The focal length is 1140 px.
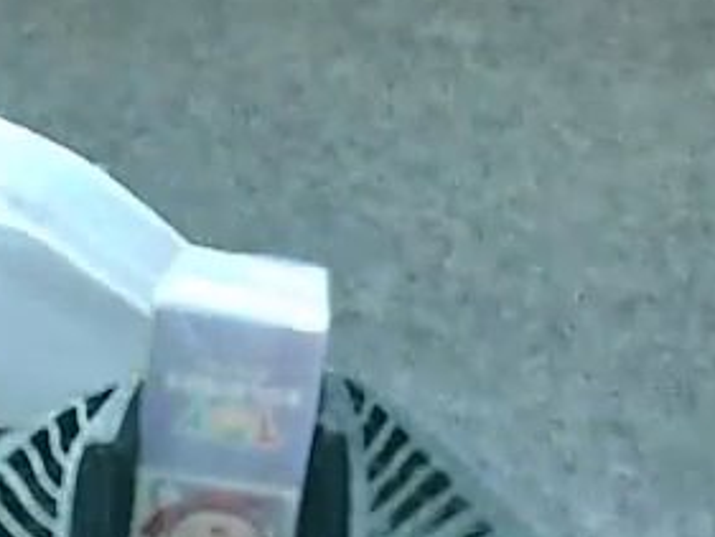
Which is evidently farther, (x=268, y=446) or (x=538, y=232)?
(x=538, y=232)

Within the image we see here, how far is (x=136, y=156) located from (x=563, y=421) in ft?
0.590

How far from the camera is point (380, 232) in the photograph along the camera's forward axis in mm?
375

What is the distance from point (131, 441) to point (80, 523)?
12mm

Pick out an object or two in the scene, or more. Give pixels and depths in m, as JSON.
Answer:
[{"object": "eraser", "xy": [225, 533], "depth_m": 0.121}]

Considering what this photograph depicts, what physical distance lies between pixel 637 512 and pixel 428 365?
70 mm

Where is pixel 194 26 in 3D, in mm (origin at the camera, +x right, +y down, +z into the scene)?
(-66, -97, 454)

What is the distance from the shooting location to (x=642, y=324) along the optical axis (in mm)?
344

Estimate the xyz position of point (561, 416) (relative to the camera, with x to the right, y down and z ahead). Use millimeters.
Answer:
(56, 41, 326)

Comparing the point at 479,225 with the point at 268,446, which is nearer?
the point at 268,446

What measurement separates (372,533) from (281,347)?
0.069ft

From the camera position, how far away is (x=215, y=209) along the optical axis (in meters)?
0.388

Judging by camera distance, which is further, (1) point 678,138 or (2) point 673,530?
(1) point 678,138

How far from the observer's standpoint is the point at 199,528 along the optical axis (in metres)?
0.121

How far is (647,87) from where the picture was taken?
1.338 ft

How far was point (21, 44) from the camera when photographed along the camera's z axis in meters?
0.457

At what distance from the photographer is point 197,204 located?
389 mm

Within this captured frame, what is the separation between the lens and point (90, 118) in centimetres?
42.3
